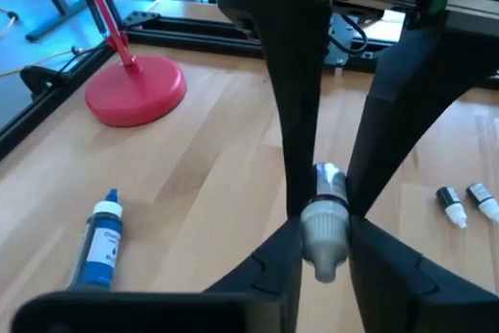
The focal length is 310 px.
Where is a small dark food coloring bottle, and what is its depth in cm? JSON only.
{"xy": [448, 199], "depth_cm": 34.0}
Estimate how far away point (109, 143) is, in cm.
43.3
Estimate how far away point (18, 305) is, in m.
0.301
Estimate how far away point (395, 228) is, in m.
0.339
